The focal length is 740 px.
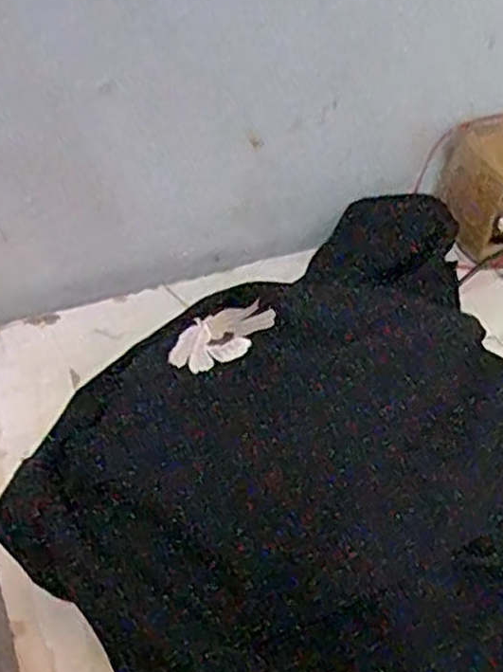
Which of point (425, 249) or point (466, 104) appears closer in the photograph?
point (425, 249)

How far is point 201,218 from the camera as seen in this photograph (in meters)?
0.547

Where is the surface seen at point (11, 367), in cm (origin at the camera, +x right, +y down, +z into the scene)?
(-14.8, 2.0, 47.1)

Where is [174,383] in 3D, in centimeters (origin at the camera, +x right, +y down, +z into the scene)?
(-4.0, 2.5, 39.0)

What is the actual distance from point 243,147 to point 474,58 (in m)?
0.179

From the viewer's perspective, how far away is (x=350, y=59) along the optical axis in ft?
1.626

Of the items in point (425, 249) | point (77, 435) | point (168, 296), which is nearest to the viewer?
point (77, 435)

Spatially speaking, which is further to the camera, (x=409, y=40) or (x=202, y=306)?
(x=409, y=40)

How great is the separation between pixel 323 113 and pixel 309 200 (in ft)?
0.227

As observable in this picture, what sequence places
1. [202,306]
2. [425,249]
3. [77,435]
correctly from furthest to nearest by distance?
[425,249]
[202,306]
[77,435]

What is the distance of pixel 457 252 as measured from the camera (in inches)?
21.05

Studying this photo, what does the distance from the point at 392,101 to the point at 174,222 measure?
17.6cm

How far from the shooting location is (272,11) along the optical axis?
17.10 inches

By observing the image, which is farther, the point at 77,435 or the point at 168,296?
the point at 168,296

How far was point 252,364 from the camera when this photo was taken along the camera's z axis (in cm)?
39.4

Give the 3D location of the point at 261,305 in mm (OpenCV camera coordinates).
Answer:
(6, -17, 422)

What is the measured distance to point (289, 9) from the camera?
442mm

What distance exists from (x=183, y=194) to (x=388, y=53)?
16.8cm

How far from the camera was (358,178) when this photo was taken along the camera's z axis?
56.4 centimetres

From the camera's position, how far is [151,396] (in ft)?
1.266

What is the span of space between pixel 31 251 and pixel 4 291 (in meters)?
0.043

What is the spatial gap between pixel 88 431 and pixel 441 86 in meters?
0.353

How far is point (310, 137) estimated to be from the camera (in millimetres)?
526
